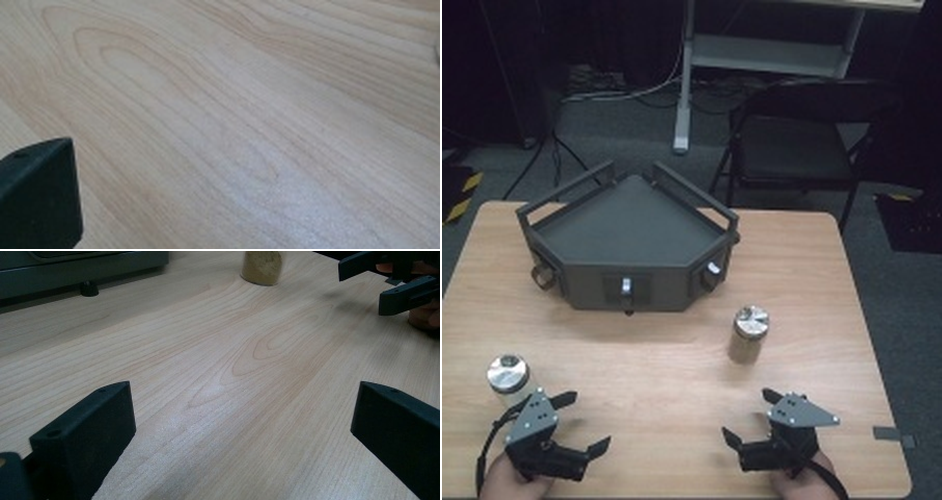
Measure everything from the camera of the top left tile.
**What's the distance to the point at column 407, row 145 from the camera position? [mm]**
182 millimetres

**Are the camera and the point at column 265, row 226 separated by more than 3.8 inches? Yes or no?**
yes

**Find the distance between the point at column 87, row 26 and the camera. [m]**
0.264 metres

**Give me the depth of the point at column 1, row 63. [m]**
0.244 metres

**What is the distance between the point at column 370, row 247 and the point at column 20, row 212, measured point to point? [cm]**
12.2 centimetres

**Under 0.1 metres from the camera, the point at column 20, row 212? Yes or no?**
yes

